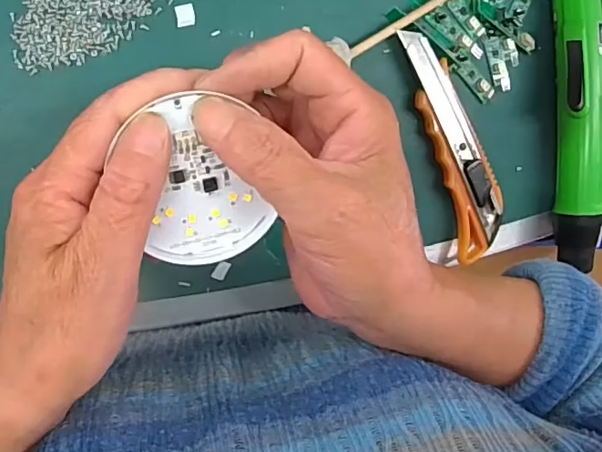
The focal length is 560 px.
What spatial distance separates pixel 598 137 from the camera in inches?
15.16

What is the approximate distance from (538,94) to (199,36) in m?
0.26

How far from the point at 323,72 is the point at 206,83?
0.04m

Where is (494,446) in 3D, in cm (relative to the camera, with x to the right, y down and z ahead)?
(8.3, 9.5, 21.4)

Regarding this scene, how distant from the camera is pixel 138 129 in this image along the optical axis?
7.41 inches

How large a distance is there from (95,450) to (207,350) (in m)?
0.10

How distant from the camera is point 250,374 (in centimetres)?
26.5

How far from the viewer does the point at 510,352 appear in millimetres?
269

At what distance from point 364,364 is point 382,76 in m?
0.20

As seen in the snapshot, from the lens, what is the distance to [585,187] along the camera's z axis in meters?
0.39

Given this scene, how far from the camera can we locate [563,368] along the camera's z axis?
0.893 ft

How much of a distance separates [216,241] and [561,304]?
0.19 m

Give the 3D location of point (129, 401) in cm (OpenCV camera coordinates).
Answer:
(-7.2, 8.0, 23.2)

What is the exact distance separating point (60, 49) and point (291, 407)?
0.773ft

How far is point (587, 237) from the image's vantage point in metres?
0.40

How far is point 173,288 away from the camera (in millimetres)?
343

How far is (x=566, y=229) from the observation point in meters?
0.41

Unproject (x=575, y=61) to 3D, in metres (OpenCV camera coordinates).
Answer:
(0.208, -0.109, 0.368)
